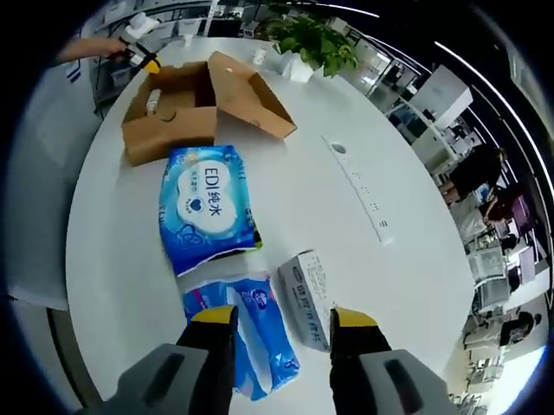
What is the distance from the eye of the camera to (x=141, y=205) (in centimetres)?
20.9

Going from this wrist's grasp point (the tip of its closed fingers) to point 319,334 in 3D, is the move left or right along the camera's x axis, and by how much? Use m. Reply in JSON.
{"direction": "right", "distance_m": 0.026}

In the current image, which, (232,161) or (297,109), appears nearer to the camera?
(232,161)

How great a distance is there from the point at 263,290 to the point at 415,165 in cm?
79.4

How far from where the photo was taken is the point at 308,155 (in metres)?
0.366

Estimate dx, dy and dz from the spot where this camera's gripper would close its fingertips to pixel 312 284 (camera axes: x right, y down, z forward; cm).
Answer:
(1.8, 0.7, 5.0)

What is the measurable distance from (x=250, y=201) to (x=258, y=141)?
146mm

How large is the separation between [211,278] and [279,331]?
4.12 inches

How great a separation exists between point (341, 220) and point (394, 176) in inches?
12.20

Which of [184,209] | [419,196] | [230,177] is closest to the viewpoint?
[184,209]

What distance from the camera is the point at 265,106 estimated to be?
0.371 meters

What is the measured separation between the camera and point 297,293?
19.8cm

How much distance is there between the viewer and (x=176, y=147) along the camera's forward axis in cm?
24.5

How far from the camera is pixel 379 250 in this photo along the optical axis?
1.044 feet

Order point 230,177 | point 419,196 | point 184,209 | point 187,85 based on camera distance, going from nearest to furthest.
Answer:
point 184,209 < point 230,177 < point 187,85 < point 419,196

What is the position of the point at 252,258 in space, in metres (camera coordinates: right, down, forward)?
(-0.042, 0.048, 0.235)

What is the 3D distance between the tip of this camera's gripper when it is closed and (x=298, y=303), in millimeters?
81

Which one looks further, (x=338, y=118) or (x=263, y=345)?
(x=338, y=118)

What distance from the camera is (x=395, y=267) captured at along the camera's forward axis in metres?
0.314

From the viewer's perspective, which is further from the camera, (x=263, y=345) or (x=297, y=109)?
(x=297, y=109)

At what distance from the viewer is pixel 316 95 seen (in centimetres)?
56.0

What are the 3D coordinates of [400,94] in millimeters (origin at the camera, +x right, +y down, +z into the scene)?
(3423, -3793, 3583)

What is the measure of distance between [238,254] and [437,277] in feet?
1.685

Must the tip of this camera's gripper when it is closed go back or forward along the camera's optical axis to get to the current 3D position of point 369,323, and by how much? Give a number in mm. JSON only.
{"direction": "back", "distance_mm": 47}

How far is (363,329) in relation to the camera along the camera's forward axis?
7.6cm

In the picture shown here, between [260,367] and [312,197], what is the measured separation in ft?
0.881

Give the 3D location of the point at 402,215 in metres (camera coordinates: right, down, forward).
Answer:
(0.303, -0.018, 0.399)
